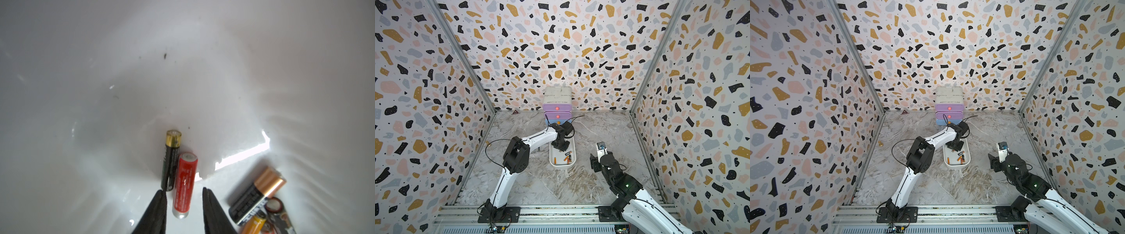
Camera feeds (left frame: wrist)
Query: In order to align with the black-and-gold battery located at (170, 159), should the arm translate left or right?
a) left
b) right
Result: a) left
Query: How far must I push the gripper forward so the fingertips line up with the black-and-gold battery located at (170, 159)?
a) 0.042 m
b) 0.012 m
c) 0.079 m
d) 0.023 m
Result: b) 0.012 m
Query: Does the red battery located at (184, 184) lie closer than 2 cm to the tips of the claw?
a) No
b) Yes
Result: b) Yes
